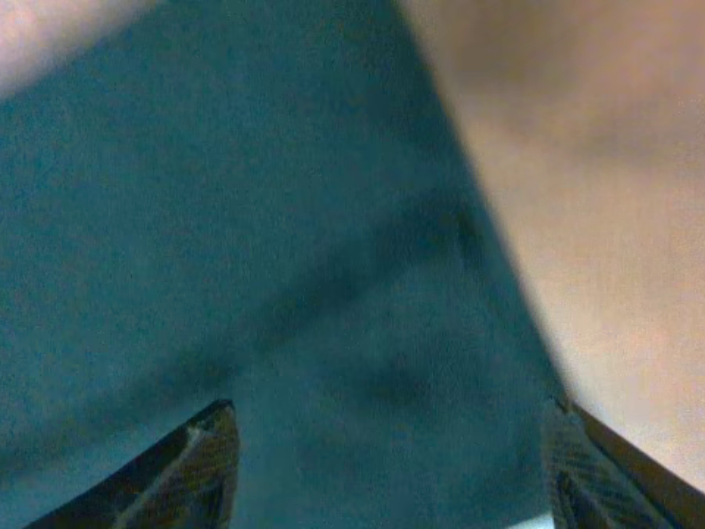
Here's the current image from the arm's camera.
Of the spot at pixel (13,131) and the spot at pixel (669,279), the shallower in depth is the spot at pixel (669,279).
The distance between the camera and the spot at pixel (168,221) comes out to 23 centimeters.
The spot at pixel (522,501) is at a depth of 21 centimeters.
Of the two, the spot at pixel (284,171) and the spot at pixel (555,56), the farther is the spot at pixel (284,171).
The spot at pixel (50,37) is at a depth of 23 centimeters.
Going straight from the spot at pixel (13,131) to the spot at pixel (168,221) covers 9 centimeters.
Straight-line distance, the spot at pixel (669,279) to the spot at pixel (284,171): 17 centimeters.
